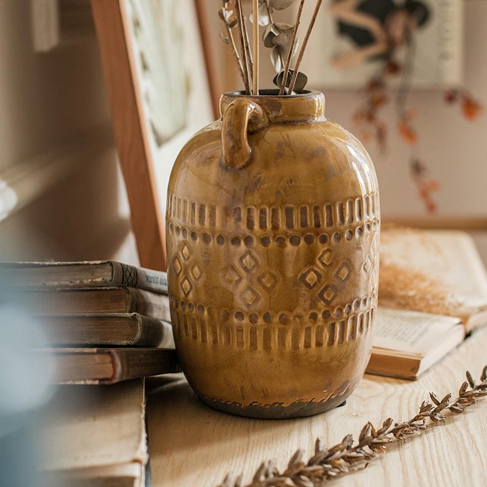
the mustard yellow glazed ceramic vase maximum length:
0.25 m
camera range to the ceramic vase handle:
0.78 m
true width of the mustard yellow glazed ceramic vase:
0.16 m
